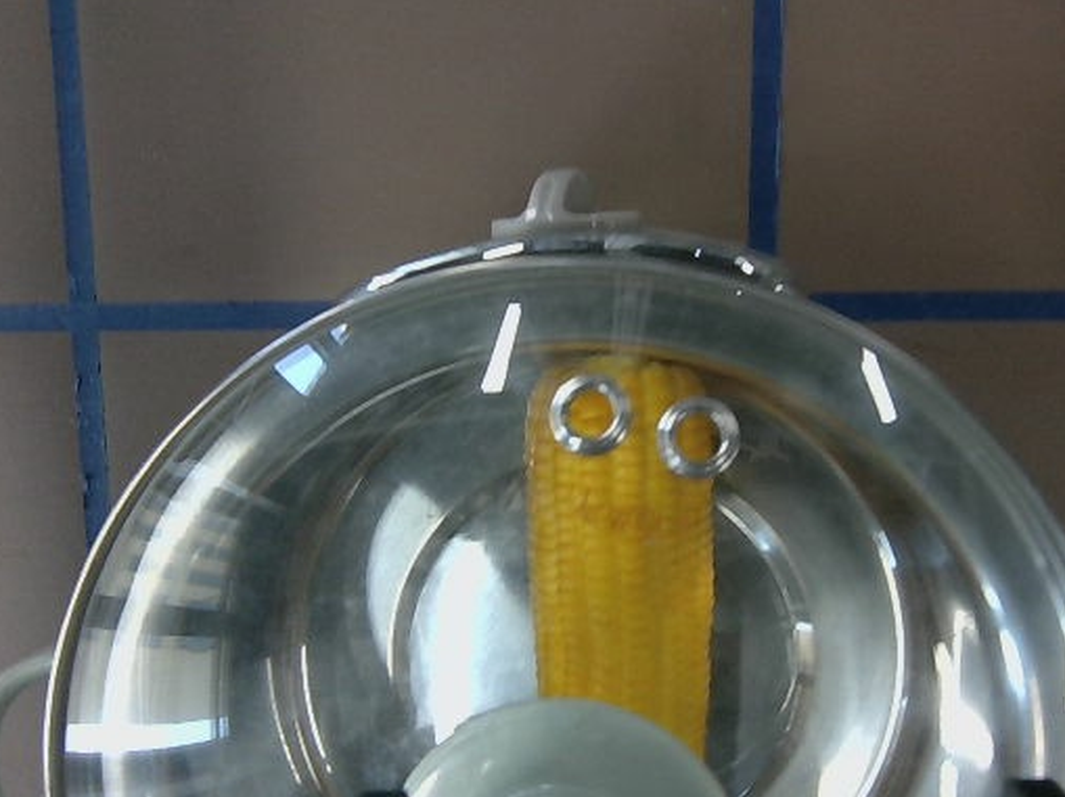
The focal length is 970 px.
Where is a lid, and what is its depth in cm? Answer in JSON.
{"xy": [308, 590], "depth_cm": 27.3}
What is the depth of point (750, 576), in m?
0.299
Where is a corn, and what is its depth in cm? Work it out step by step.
Position in the image: (618, 528)
Opposite edges: (530, 555), (712, 555)
Apparent size = 712 - 530 = 182 px
Real size ≈ 4.9 cm
Distance from the camera = focal length * real size / apparent size = 970 * 4.9 / 182 = 26.1 cm
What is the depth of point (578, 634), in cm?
25.4
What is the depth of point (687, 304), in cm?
20.7
